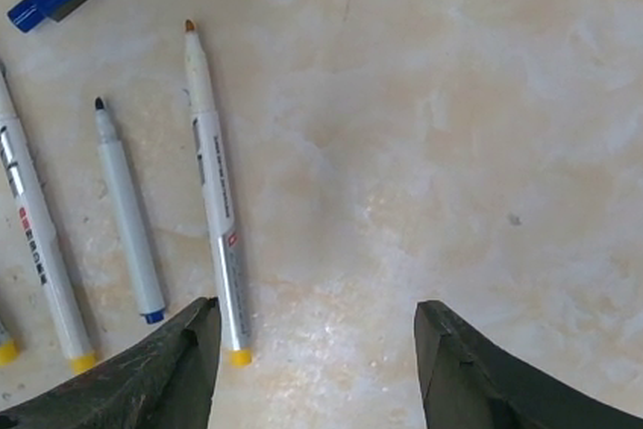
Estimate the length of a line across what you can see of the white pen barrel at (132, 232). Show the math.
Actual size ~ 7.0 cm
Edges: (109, 141), (154, 319)
Apparent size = sqrt((154 - 109)**2 + (319 - 141)**2) = 184 px
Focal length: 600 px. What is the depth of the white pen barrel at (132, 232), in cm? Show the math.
Distance from the camera = focal length * actual size / apparent size = 600 * 7.0 / 184 = 22.8 cm
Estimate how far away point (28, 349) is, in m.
0.236
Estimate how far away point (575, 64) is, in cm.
23.7
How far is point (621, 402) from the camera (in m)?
0.265
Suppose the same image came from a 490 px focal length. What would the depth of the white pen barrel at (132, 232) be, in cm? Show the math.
Distance from the camera = focal length * actual size / apparent size = 490 * 7.0 / 184 = 18.6 cm
